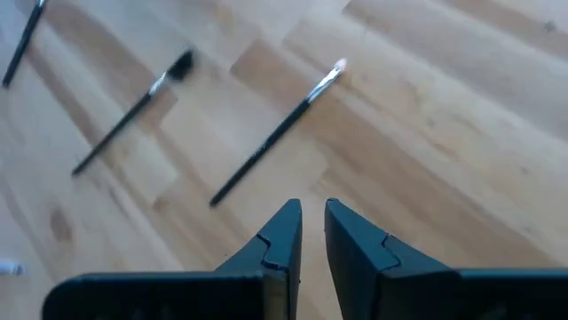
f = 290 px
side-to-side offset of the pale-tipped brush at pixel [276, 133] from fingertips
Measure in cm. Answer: 2.0 centimetres left
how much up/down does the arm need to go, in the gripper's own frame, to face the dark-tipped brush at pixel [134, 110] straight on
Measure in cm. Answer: 0.8 centimetres up
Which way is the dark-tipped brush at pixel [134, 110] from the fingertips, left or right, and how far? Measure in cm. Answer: 14.8 centimetres left
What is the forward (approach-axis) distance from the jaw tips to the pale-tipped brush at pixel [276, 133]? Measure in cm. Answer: ~11.1 centimetres
